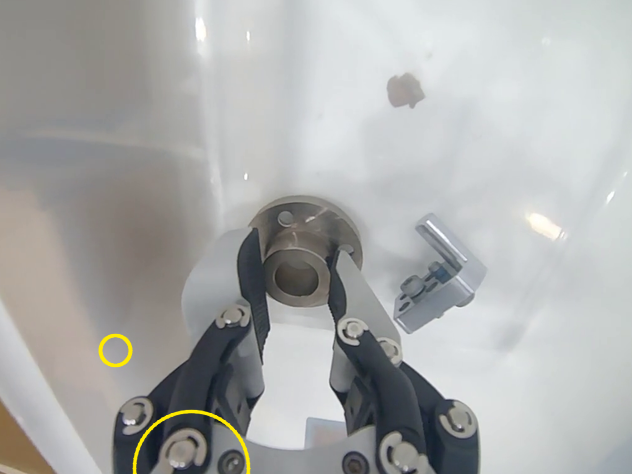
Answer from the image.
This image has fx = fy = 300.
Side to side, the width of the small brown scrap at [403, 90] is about 0.012 m.
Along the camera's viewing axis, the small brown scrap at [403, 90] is 0.105 m out.
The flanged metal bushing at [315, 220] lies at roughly 0.125 m from the camera.
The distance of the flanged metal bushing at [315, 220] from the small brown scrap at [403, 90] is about 0.057 m.
